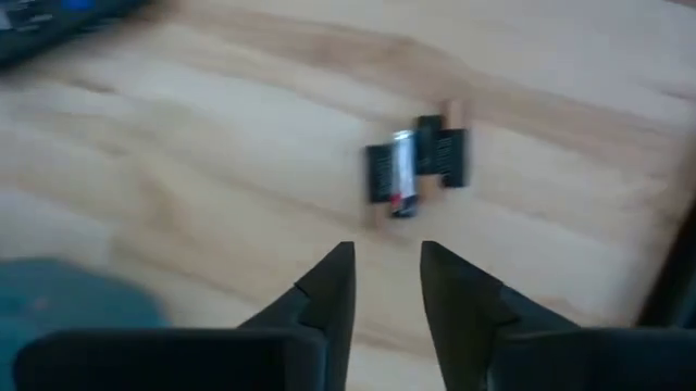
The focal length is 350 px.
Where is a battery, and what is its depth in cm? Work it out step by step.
Pixel: (405, 196)
Edge pixels: (404, 130), (404, 217)
Size in the image = 217 - 130 = 87 px
True size: about 4.9 cm
Distance = focal length * true size / size in the image = 350 * 4.9 / 87 = 19.7 cm
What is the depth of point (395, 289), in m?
0.214
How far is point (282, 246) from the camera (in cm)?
21.8
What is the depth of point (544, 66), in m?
0.193
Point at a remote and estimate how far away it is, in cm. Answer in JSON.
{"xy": [39, 22], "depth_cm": 19.8}
